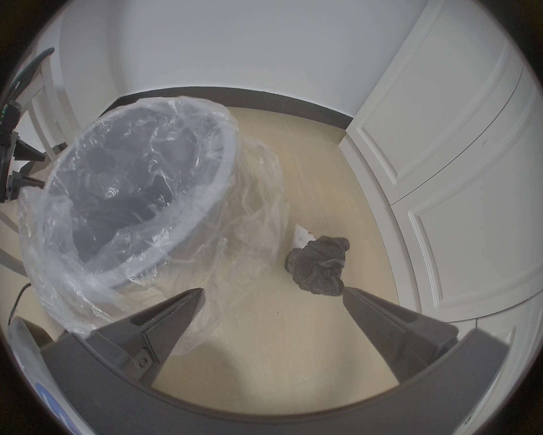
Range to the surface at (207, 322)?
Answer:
235 millimeters
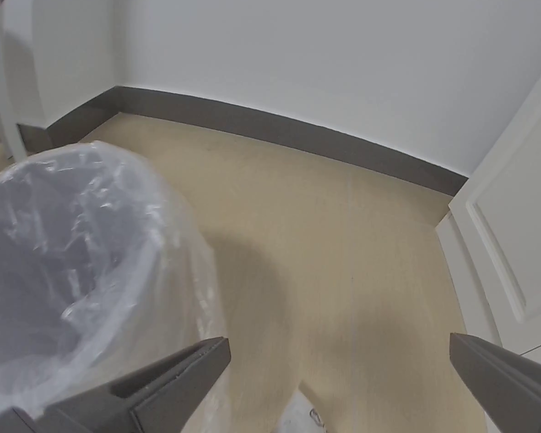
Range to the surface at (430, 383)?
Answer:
281 millimeters
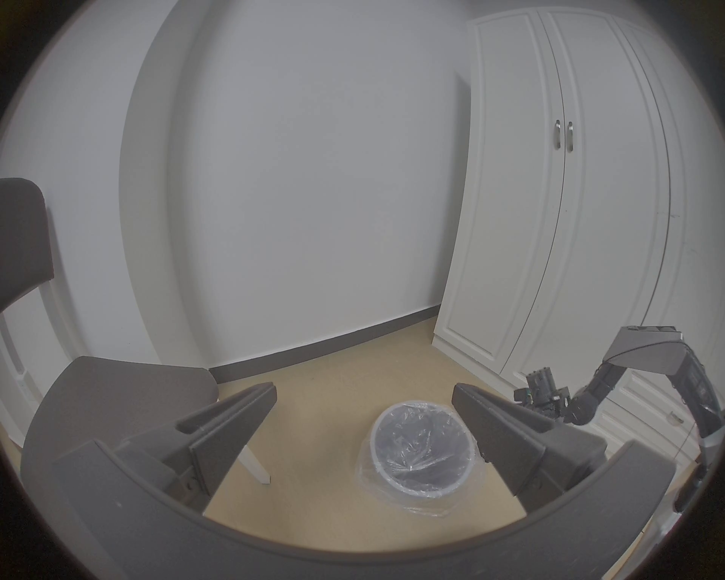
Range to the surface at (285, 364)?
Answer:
799 millimeters
